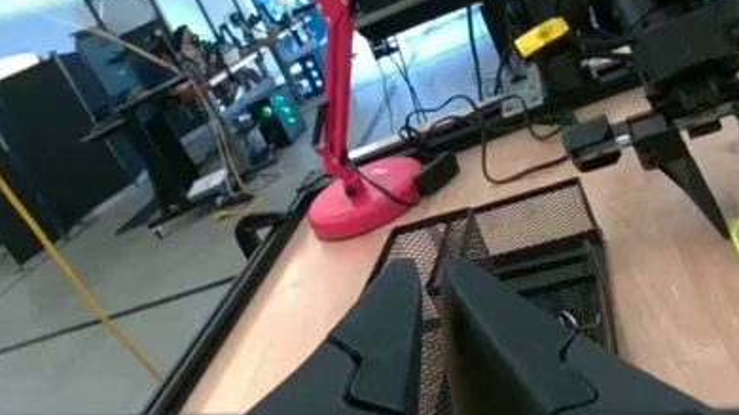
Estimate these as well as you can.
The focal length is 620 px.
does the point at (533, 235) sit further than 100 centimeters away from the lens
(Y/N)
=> N
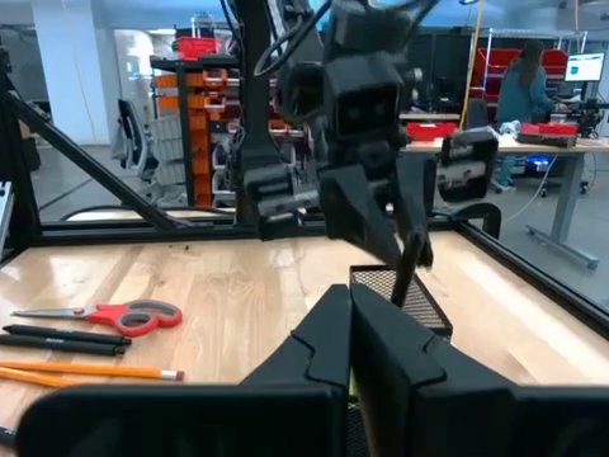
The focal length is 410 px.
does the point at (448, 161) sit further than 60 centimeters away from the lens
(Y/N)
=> N
